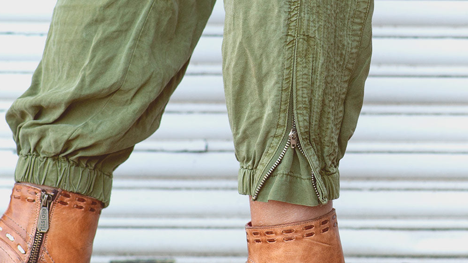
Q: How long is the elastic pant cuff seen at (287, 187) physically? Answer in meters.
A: approx. 0.102 meters
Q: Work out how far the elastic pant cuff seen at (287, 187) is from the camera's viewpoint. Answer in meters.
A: approx. 0.996 meters
